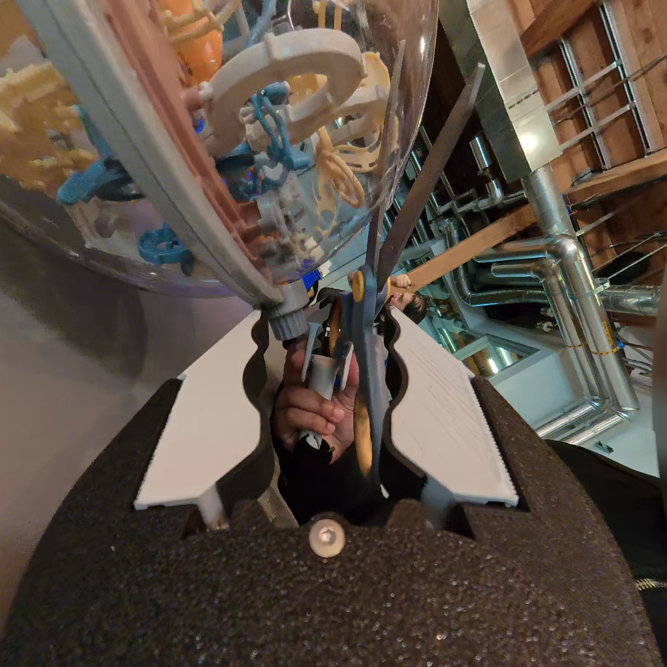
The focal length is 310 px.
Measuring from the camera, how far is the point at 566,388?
3018mm

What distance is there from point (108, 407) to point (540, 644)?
146mm

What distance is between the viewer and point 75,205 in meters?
0.102

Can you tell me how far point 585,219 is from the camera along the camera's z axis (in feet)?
9.570

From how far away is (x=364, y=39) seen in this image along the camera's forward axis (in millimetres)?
88

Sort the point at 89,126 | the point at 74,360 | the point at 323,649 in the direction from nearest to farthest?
the point at 323,649 < the point at 89,126 < the point at 74,360

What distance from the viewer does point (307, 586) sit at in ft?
0.149

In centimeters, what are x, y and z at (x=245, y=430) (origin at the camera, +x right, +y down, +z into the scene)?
(-2.1, 2.4, 7.4)

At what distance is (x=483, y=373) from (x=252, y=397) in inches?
210.17

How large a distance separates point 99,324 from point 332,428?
19.7 cm

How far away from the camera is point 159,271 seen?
0.132 meters

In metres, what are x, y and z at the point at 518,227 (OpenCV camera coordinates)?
(1.714, -0.975, 2.945)

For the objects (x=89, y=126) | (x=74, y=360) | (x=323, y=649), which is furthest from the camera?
(x=74, y=360)

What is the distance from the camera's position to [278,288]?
0.449 ft

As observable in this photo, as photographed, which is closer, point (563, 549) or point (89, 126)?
point (563, 549)

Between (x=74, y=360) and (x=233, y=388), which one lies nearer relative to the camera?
(x=233, y=388)

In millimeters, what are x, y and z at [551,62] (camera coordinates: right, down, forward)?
(1822, -2265, 2697)

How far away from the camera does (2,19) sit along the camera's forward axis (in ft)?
0.209

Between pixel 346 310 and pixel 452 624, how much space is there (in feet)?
0.449

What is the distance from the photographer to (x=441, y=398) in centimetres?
8.5

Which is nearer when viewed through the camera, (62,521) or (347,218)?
(62,521)

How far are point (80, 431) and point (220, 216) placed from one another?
9.1 centimetres

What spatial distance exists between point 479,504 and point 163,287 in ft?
0.504
